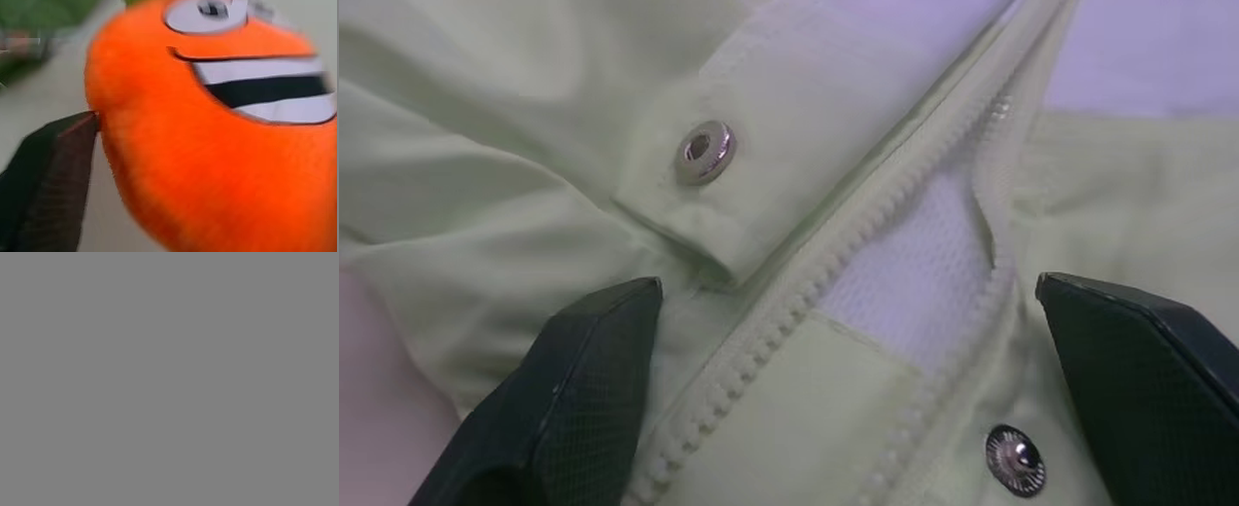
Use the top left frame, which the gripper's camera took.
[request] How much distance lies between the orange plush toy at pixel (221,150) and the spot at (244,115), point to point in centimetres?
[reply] around 1.0 cm
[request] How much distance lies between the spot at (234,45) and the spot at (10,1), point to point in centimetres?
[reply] around 12.2 cm
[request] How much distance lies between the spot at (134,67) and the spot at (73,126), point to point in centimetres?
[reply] around 2.4 cm
